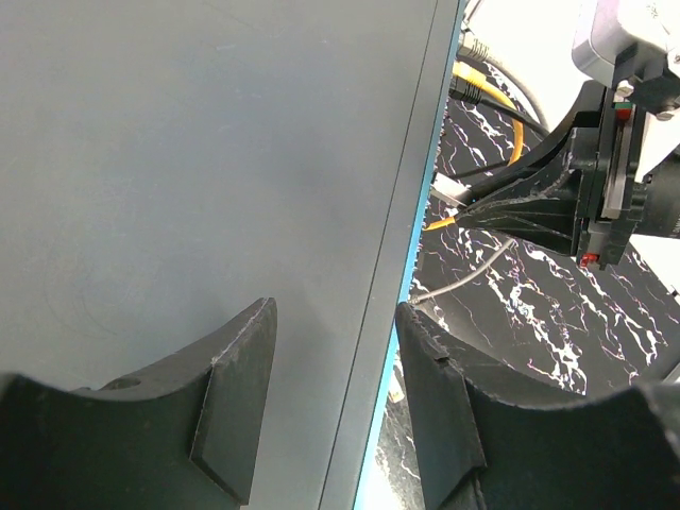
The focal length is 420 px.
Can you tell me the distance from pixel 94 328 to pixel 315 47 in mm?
203

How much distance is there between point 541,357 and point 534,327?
4.3 cm

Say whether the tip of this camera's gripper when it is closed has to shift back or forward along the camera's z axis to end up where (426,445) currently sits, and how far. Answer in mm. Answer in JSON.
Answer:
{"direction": "back", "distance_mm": 45}

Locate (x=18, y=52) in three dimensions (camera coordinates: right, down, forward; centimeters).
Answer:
(-16.9, -10.8, 21.5)

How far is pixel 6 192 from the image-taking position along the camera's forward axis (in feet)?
0.638

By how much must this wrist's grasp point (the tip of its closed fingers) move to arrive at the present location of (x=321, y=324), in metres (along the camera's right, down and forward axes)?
(-0.008, 0.014, 0.059)

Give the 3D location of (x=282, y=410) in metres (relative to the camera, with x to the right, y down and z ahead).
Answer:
(-0.028, 0.071, 0.193)

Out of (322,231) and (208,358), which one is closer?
(208,358)

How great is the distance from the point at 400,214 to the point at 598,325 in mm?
552

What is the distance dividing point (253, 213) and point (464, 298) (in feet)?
1.454

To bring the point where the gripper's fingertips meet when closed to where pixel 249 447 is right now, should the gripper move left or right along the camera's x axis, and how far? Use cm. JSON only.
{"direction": "left", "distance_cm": 2.3}

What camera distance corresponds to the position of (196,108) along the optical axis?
0.228 meters

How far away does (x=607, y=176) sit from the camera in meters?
0.186

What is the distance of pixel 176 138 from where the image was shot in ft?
0.725

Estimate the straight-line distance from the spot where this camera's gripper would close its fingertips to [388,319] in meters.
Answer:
0.074

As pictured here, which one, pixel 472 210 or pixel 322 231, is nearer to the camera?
pixel 322 231

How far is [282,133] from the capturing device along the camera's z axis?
0.235m

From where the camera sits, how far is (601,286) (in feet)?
2.157

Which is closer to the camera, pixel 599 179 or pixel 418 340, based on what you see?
pixel 418 340

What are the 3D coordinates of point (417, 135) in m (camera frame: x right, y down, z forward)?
(0.046, -0.076, 0.254)

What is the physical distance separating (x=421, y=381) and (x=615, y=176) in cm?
14.4

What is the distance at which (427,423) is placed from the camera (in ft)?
0.336

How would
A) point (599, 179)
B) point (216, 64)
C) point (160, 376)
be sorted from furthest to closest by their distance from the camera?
point (216, 64), point (599, 179), point (160, 376)

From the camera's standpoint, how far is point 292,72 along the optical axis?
0.816ft

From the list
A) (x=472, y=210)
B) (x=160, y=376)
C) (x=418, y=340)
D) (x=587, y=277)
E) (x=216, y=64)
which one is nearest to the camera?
(x=160, y=376)

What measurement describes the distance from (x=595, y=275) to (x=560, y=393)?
2.286ft

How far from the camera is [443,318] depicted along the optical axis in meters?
0.574
